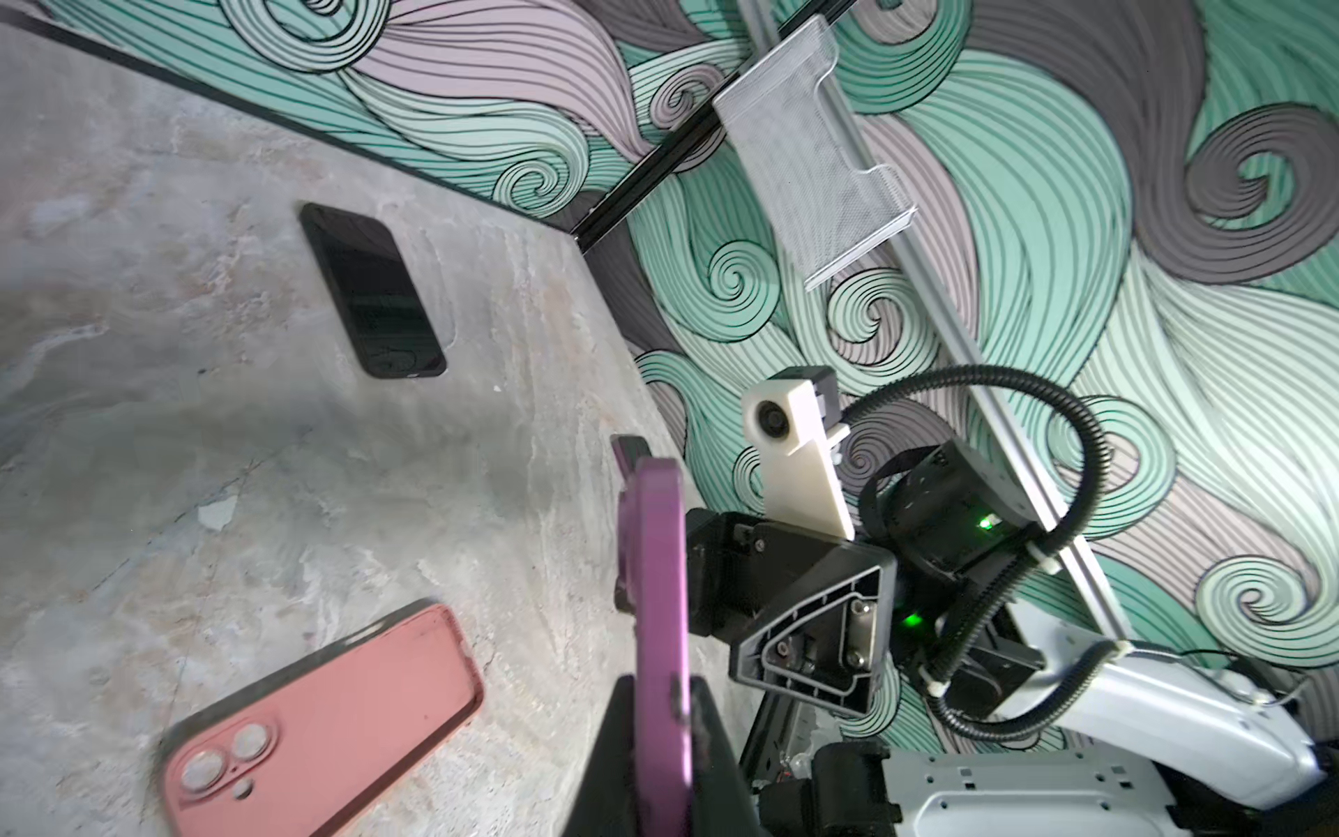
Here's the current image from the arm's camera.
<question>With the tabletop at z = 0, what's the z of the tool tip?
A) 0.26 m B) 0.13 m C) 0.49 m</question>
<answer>A)</answer>
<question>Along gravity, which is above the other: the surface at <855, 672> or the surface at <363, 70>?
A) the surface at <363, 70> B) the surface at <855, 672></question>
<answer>B)</answer>
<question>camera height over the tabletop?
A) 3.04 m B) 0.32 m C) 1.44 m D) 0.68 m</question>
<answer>B)</answer>
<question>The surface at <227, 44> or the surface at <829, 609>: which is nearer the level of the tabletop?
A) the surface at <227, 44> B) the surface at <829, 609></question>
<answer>A)</answer>
